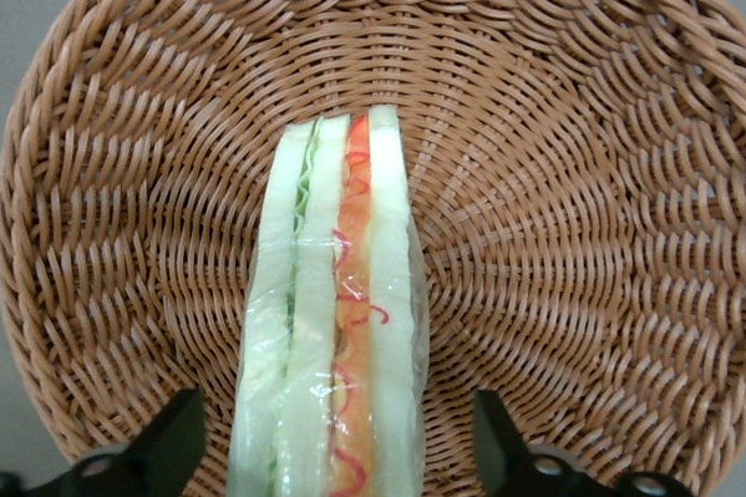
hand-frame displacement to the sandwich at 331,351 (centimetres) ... left by 0; up by 3; back by 3
